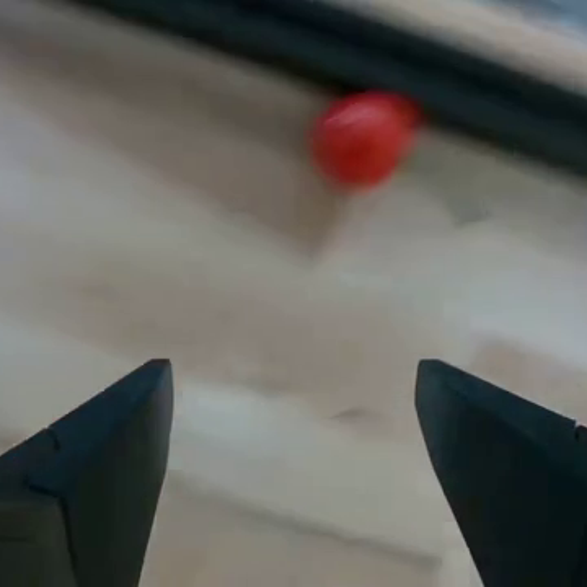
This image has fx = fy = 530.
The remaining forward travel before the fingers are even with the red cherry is six centimetres.
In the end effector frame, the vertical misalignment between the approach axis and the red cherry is five centimetres up.
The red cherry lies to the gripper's right.
